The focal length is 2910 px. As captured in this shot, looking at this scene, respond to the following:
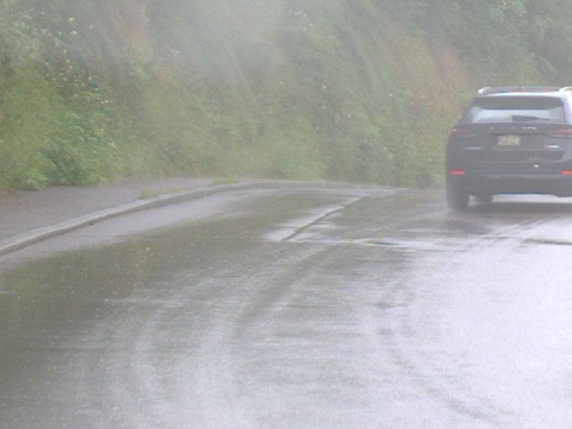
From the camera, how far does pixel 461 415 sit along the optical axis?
12728 mm

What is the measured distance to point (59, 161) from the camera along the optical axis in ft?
110

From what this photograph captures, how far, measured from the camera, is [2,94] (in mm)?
32278

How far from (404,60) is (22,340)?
3755 cm

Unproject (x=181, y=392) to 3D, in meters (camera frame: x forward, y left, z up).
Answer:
(14.03, 0.50, -0.85)

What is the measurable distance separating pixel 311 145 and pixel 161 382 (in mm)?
41381

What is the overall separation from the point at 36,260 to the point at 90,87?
699 inches

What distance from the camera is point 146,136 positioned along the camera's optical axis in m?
40.5

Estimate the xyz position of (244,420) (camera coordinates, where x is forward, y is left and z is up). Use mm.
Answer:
(12747, 180, -893)

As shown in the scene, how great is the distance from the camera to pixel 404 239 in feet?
41.2

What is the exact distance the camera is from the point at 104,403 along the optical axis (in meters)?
13.4

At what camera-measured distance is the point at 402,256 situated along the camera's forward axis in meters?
12.7

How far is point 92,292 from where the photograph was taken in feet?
137

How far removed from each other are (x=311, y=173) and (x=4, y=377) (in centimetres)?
2301

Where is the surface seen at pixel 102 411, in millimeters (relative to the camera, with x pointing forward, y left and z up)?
(13010, 814, -868)

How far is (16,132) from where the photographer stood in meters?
31.1

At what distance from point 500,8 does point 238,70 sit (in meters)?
28.7

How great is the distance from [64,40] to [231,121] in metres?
16.2
